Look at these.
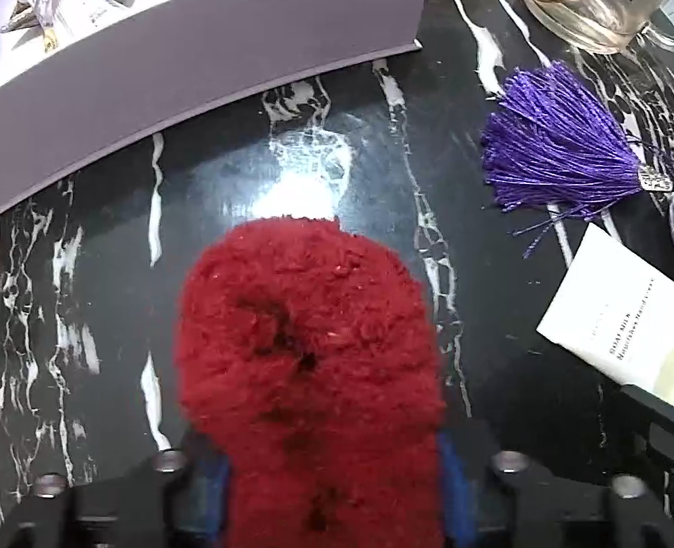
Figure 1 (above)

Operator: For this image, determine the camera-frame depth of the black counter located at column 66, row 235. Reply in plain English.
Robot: Its depth is about 14.1 cm.
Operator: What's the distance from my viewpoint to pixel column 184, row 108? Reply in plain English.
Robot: Close to 14.9 cm.
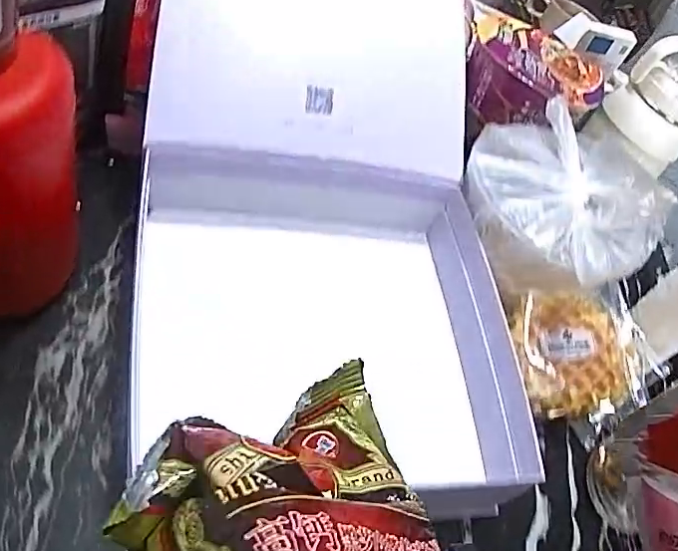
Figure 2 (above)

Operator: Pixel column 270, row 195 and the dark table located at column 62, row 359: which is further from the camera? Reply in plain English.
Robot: Pixel column 270, row 195, I'd say.
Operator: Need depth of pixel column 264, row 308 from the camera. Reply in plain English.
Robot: I'd estimate 39.0 cm.
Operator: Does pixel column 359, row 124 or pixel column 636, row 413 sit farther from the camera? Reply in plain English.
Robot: Pixel column 359, row 124 lies farther out.
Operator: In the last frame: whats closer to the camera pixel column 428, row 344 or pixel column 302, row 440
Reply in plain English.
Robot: It's pixel column 302, row 440.
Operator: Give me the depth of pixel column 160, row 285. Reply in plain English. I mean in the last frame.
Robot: The camera is 37.6 cm from pixel column 160, row 285.
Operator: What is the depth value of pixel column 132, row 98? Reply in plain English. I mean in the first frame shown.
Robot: Somewhere near 13.2 cm.
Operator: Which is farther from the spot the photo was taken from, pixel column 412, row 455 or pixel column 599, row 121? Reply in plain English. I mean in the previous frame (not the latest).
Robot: Pixel column 599, row 121 is further.
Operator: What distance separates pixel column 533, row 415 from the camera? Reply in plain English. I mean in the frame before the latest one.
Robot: About 12.4 cm.
